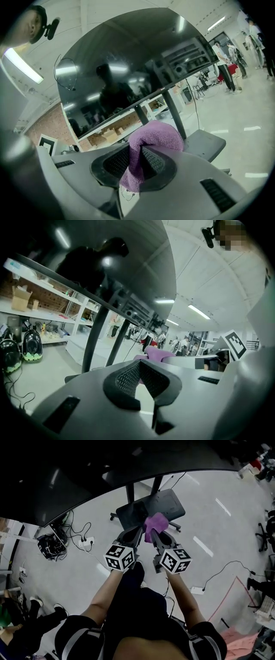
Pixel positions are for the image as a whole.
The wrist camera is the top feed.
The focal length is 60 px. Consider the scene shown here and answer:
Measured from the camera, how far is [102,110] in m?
0.323

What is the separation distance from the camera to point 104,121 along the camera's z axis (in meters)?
0.330

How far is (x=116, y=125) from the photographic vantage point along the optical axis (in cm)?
211.3

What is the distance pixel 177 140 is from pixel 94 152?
12.2 cm

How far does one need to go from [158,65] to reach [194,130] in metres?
1.058

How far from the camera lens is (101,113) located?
32.5 cm

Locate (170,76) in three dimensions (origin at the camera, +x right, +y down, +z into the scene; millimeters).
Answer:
(170, -168, 276)

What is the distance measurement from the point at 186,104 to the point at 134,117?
108.73 inches

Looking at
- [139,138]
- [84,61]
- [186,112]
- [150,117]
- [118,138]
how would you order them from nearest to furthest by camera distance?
[139,138]
[84,61]
[118,138]
[150,117]
[186,112]

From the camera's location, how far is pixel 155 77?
28.5cm

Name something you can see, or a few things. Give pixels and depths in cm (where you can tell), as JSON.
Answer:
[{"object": "cloth", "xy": [156, 135], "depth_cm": 9.4}, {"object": "base plate", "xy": [206, 144]}]

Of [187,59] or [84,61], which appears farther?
[84,61]

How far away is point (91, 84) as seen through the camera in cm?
30.7

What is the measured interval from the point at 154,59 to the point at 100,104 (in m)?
0.363

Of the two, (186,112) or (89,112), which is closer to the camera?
(89,112)

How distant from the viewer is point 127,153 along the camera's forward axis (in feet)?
0.301

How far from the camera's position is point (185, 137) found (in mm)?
399

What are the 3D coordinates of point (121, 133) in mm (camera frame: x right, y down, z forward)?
(-410, 623, 1684)
